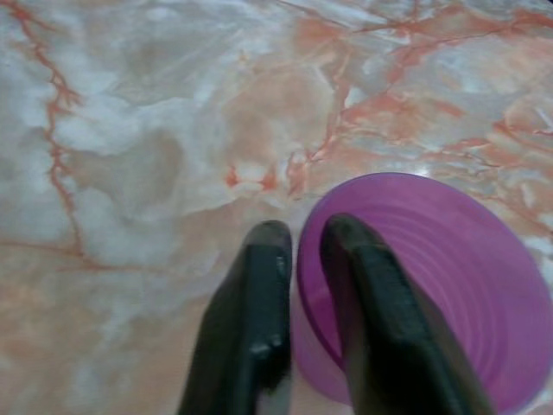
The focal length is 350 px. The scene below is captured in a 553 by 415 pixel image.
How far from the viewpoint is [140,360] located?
156 millimetres

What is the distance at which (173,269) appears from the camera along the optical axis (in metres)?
0.183

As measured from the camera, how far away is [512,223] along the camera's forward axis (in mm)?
229

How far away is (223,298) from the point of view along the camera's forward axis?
0.068m

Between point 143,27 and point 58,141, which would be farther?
point 143,27

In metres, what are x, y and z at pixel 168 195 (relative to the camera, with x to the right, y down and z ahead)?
(-0.067, -0.006, 0.210)

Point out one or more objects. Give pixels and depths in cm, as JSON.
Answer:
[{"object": "purple cup", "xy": [449, 277], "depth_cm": 13.0}]

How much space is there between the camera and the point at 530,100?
12.51 inches

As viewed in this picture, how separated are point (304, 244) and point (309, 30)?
0.291 metres

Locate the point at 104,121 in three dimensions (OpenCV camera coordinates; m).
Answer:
(-0.123, -0.059, 0.240)

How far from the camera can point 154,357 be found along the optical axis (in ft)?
0.517

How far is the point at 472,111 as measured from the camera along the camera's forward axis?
29.7 cm

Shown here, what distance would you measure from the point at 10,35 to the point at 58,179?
0.558ft

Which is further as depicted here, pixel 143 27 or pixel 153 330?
pixel 143 27

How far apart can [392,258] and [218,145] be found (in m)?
0.185

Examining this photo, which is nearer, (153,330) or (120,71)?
(153,330)

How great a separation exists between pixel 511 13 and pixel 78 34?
485 millimetres

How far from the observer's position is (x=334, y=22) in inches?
14.17
